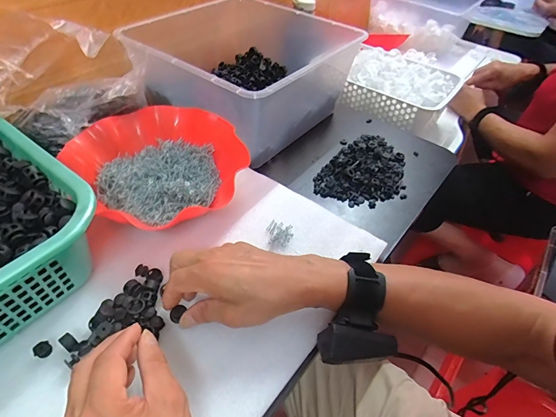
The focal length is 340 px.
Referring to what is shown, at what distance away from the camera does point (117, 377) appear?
23.2cm

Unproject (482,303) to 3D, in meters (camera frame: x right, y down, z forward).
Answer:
(0.189, 0.087, 0.317)

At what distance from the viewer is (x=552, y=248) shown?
0.645 meters

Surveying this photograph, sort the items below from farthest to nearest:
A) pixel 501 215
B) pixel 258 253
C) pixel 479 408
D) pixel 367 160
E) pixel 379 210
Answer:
pixel 501 215 → pixel 479 408 → pixel 367 160 → pixel 379 210 → pixel 258 253

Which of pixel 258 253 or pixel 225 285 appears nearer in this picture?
pixel 225 285

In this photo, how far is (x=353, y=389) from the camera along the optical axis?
0.482 metres

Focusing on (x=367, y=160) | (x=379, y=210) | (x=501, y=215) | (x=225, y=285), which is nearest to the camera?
(x=225, y=285)

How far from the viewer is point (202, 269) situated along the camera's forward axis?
301mm

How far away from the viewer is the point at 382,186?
502mm

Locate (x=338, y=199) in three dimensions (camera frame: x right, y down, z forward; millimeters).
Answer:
(88, -13, 497)

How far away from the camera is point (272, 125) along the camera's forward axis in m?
0.520

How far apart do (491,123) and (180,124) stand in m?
0.695

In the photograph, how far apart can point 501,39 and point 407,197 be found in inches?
45.58

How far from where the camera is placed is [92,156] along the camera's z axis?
45.5 cm

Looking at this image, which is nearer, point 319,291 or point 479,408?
point 319,291

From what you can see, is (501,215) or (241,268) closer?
(241,268)

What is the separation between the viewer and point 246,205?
0.461 metres

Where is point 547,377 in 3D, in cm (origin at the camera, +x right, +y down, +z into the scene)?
(24.3, 15.3, 30.9)

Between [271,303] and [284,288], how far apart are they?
0.69 inches

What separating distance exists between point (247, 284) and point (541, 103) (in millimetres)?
834

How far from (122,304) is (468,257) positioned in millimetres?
1024

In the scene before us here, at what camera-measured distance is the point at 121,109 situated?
19.64 inches

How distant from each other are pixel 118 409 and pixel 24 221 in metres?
0.199
